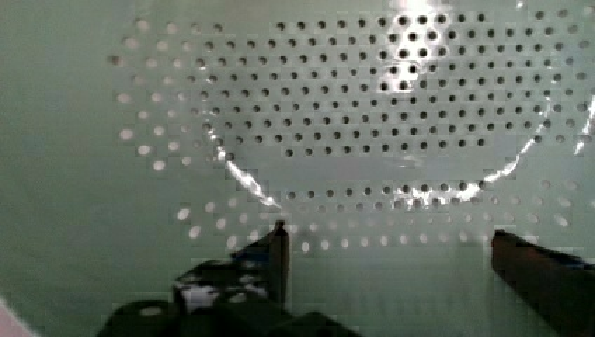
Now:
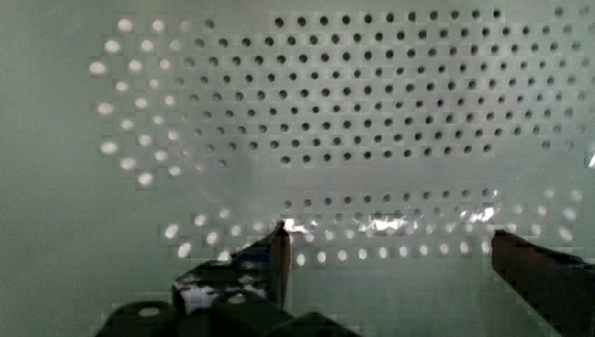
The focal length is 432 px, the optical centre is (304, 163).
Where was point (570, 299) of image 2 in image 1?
on the gripper
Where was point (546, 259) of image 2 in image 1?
on the gripper
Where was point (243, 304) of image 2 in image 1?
on the gripper
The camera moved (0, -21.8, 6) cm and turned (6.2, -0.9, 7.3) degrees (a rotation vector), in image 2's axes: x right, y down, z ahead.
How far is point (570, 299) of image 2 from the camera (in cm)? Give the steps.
Match in image 1: it moves with the camera, so can't triangulate
Depth ≈ 12.2 cm
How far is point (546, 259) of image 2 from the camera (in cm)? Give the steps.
Match in image 1: it moves with the camera, so can't triangulate
Depth ≈ 13.6 cm
